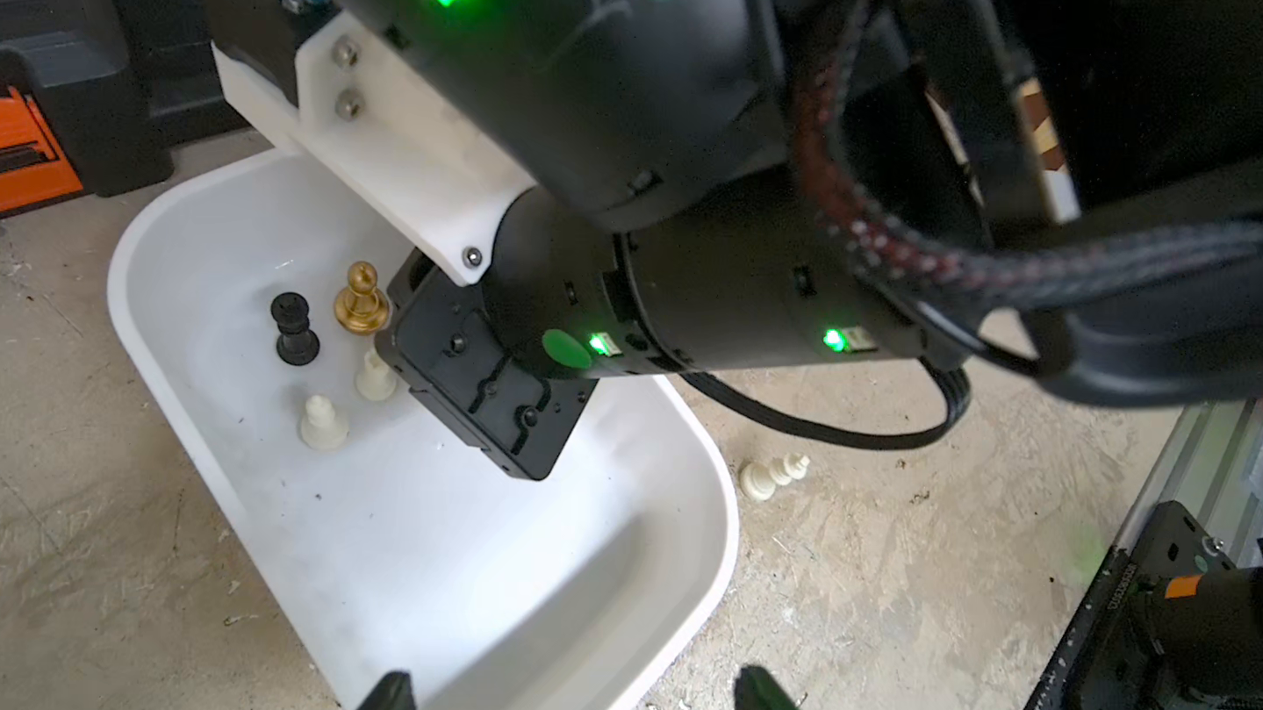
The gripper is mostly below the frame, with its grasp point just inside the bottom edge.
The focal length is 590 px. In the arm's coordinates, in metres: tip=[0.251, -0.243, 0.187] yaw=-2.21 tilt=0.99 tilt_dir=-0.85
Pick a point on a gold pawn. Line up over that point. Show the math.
Gold pawn: pixel (363, 306)
Spot straight below the gripper: (454, 701)
Gap right in the picture: about -0.061 m
Gap up in the picture: about 0.156 m
Picture right, in the arm's axes = (cos(yaw), sin(yaw)) = (cos(-2.21), sin(-2.21)) = (-0.597, -0.803)
Picture up, in the arm's axes = (-sin(yaw), cos(yaw)) = (0.803, -0.597)
Move = gap right * picture right + gap up * picture up = -0.061 * (-0.597, -0.803) + 0.156 * (0.803, -0.597) = (0.162, -0.044) m
Goal = tip + move = (0.251, -0.243) + (0.162, -0.044) = (0.413, -0.287) m
Length of the move = sqrt(0.162^2 + (-0.044)^2) = 0.168 m
Lined up to begin with (within 0.02 m)? 0.168 >= 0.02, so no
